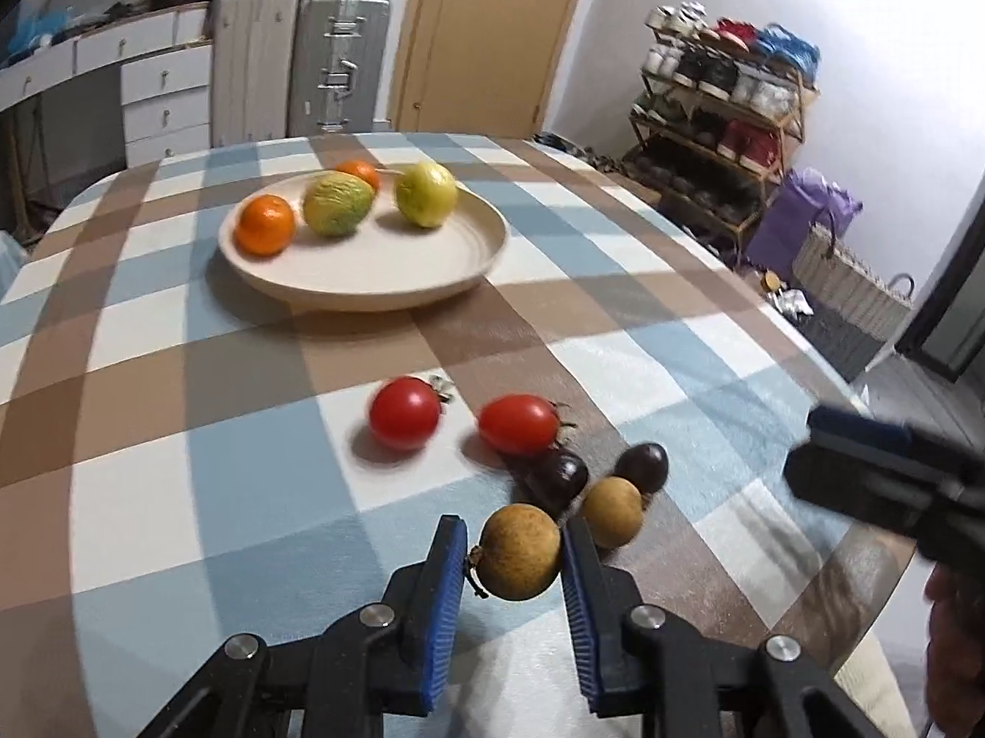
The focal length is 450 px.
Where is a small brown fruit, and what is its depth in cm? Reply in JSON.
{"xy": [611, 508], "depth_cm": 16.3}
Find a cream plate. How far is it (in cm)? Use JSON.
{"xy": [391, 265], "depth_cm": 27.6}
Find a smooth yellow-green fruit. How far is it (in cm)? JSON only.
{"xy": [428, 193], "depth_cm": 29.1}
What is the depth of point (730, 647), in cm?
7.0
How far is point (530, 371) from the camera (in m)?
0.241
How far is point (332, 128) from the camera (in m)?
1.374
